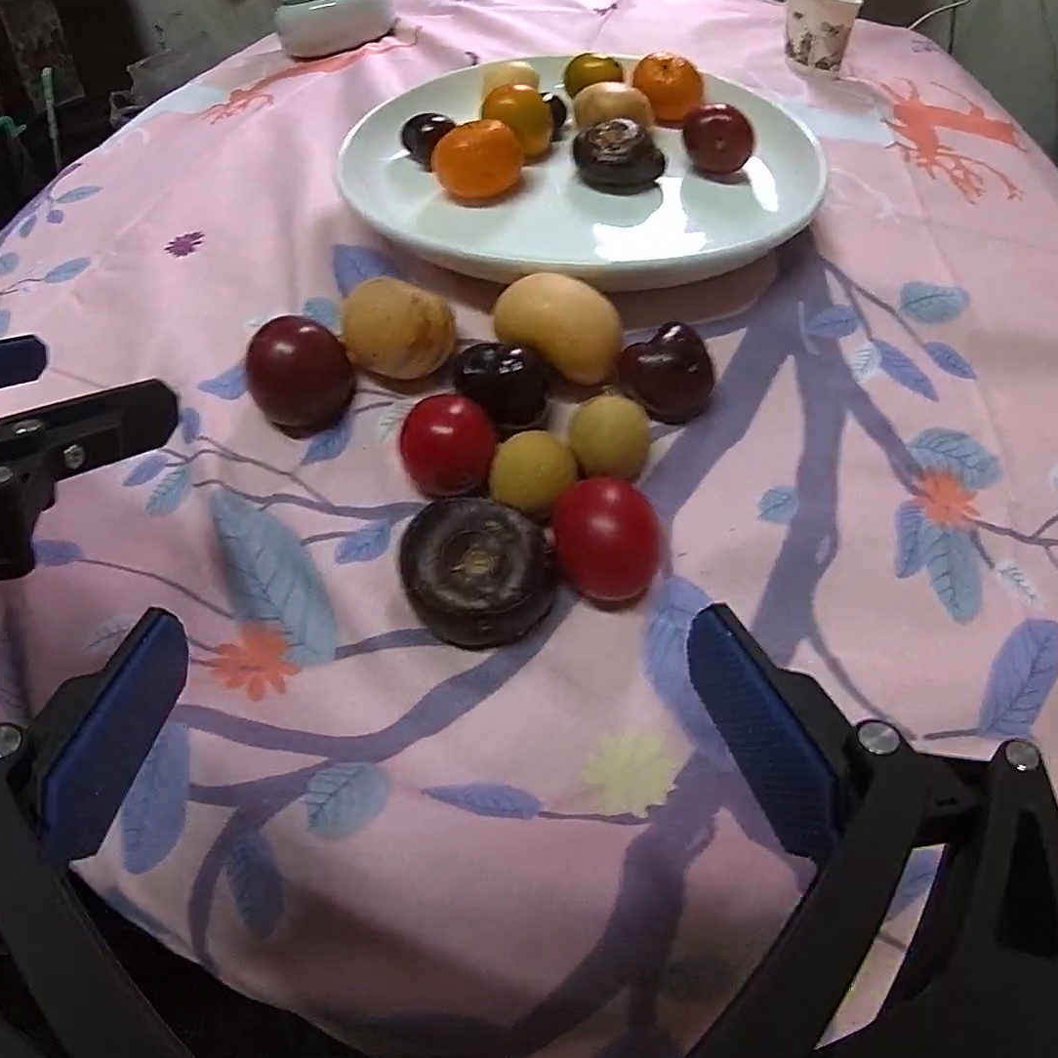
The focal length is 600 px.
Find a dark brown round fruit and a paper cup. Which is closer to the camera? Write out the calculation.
Dark brown round fruit: at (300, 374), depth ~ 20.0 cm
Paper cup: at (820, 13), depth ~ 32.1 cm
Comparison: 20.0 < 32.1
Closer to the camera: dark brown round fruit
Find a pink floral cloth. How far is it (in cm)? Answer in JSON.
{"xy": [945, 479], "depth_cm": 15.3}
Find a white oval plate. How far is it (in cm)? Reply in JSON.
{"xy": [690, 228], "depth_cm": 25.1}
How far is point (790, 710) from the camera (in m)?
0.072
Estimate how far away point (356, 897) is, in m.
0.100
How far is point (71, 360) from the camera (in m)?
0.284
